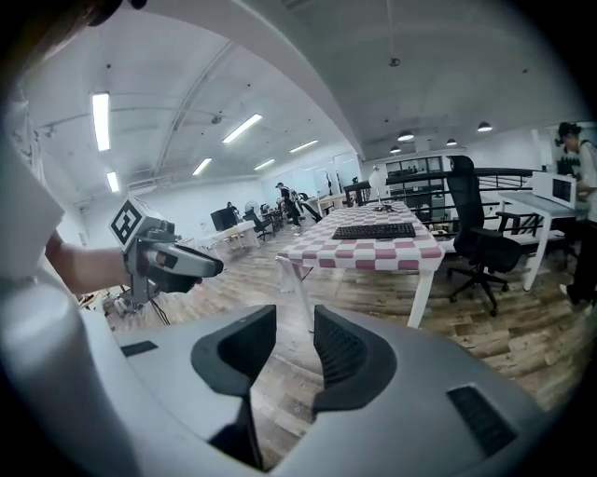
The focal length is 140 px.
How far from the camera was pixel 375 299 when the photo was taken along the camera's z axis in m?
1.219

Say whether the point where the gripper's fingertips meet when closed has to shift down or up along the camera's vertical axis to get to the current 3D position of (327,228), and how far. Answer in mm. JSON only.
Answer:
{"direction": "up", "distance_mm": 132}

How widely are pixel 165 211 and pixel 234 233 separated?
3.912m

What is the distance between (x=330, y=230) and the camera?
101.4cm

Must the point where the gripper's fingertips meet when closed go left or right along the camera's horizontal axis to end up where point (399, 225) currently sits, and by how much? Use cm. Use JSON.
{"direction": "right", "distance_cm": 57.2}

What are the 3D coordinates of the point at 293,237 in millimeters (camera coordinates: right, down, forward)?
(-79, -46, 3866)

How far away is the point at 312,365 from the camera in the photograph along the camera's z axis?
798 mm

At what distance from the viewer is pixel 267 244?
3879 millimetres

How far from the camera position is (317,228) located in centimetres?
114.5

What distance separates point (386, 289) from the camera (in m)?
1.283

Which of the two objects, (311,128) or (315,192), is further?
(315,192)

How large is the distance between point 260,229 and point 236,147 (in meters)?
3.636

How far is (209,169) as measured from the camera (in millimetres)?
5479

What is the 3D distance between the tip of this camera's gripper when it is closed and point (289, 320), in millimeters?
1383

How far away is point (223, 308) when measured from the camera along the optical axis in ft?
5.402

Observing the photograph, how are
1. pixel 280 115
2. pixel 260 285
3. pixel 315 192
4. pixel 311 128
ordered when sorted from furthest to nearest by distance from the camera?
pixel 315 192 → pixel 311 128 → pixel 280 115 → pixel 260 285

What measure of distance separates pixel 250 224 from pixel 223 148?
364.3cm

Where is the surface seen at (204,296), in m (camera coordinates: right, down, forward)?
(-1.518, 0.965, 2.006)

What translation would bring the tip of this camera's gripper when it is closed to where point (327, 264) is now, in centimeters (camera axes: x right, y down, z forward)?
(16.8, 7.7, 59.6)

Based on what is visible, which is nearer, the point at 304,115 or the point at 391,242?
the point at 391,242

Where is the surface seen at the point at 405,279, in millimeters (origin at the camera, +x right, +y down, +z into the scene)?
(1208, 457, 1300)

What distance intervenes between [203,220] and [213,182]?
1.888 metres

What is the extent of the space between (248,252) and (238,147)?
4453 millimetres

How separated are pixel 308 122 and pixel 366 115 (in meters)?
2.256

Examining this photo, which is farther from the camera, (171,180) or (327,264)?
(171,180)

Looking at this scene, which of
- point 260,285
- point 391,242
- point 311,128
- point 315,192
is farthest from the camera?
point 315,192

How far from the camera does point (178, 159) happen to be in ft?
12.530
